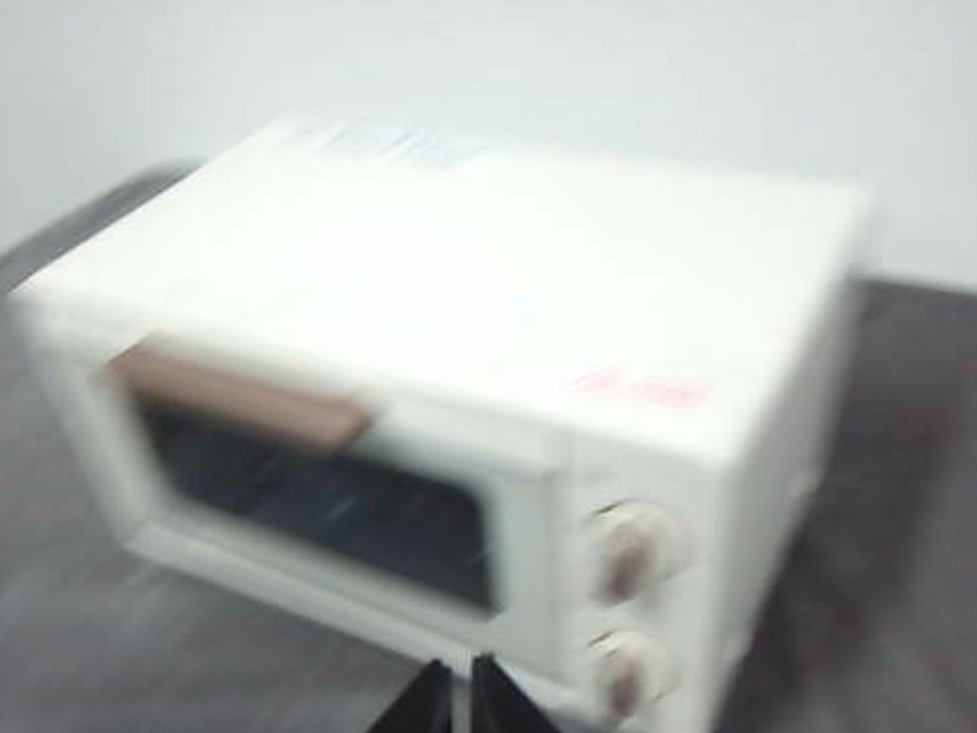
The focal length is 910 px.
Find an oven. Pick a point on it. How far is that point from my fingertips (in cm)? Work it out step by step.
Where the fingertips would meet: pixel (463, 688), depth ≈ 12.3 cm
Oven: pixel (461, 392), depth ≈ 34.5 cm
Ahead = object depth − fingertip depth = 34.5 − 12.3 = 22.2 cm
Right of the fingertips ≈ 0.1 cm
Down from the fingertips ≈ -5.9 cm
Distance = √(ahead² + right² + down²) = √(22.2² + 0.1² + (-5.9)²) = 23.0 cm
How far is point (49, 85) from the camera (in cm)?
106.9
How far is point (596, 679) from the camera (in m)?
0.41
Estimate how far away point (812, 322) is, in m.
0.36
